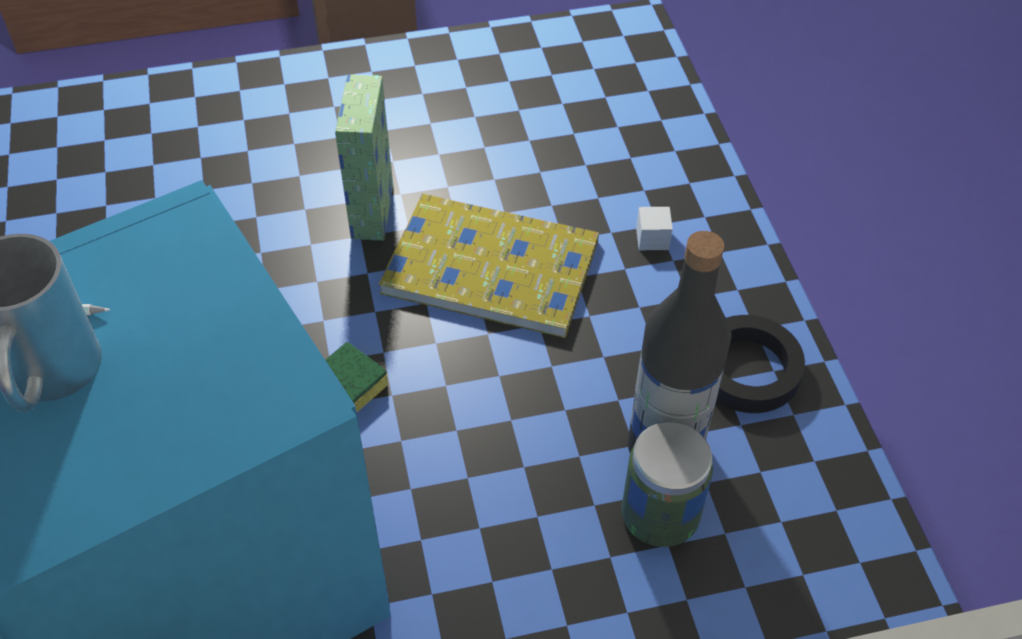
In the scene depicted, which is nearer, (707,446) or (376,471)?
(707,446)

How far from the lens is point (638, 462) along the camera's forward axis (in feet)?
3.456

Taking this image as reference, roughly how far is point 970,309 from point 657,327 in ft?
5.258

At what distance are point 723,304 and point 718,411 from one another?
14.3cm

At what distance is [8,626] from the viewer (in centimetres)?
76.9

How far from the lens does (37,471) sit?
2.609 feet

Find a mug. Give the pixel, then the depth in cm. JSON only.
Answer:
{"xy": [41, 326], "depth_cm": 77.5}

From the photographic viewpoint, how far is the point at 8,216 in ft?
4.541

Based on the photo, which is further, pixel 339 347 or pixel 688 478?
pixel 339 347

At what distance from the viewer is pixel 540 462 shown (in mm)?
1181

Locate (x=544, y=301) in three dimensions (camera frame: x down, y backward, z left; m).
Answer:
(-0.019, -1.287, -0.037)

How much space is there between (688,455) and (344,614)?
33.2cm

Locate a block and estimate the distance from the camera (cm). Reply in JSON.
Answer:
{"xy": [654, 228], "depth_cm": 133.1}

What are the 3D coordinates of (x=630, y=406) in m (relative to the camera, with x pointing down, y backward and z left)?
(0.090, -1.223, -0.123)

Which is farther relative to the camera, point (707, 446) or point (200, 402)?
point (707, 446)

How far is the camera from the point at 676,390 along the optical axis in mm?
1055

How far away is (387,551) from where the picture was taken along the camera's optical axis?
3.672 ft

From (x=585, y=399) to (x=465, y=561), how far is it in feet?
0.720

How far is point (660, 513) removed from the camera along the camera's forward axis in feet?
3.511
